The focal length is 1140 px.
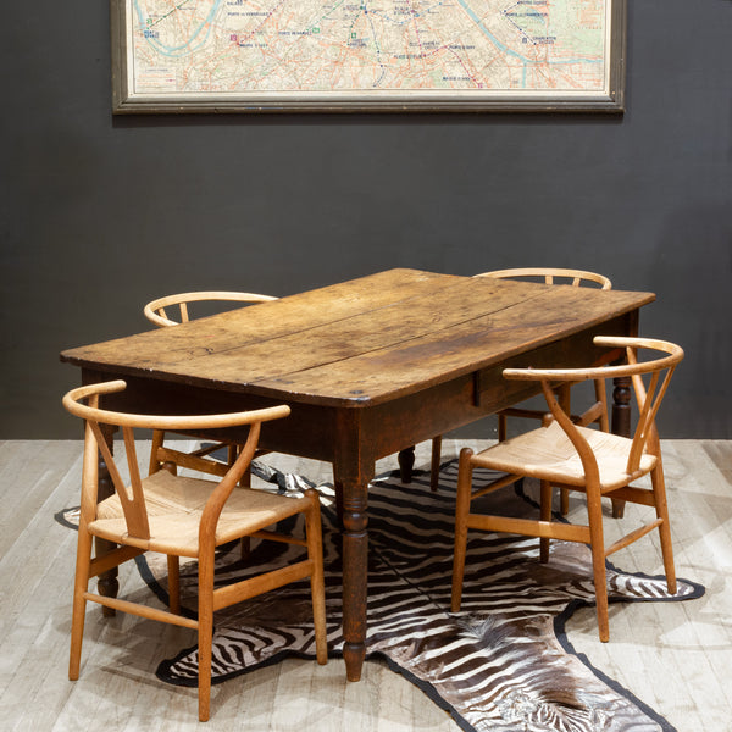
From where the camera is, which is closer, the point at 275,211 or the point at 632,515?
the point at 632,515

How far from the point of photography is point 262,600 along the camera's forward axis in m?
3.25

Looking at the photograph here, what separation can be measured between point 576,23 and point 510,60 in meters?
0.29

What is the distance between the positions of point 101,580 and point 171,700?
58 centimetres

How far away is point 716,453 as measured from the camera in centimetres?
458

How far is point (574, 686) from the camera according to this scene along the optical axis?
2.74m

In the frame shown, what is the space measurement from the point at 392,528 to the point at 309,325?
842 mm

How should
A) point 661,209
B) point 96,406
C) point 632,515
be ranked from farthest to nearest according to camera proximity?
point 661,209, point 632,515, point 96,406

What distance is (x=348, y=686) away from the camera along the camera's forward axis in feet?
9.09

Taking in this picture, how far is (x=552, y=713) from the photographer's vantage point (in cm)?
262

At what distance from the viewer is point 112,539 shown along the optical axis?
8.81 ft

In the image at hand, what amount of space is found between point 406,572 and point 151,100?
2.21 metres

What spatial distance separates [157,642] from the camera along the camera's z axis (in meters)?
3.02

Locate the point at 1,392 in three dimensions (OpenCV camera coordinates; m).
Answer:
(-1.52, 0.11, 4.77)

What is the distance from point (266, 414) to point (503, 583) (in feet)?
3.82

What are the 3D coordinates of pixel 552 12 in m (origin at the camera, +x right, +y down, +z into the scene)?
(0.72, -1.37, 4.43)

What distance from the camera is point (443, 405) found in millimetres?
2881

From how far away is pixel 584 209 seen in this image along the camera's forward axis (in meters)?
4.61

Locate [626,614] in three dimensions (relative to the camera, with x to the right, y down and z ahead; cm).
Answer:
(72, 68, 315)

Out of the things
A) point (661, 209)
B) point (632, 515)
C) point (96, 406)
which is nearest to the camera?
point (96, 406)

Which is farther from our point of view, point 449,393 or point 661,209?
point 661,209

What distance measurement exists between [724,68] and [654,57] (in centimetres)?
27

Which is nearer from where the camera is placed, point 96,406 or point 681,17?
point 96,406
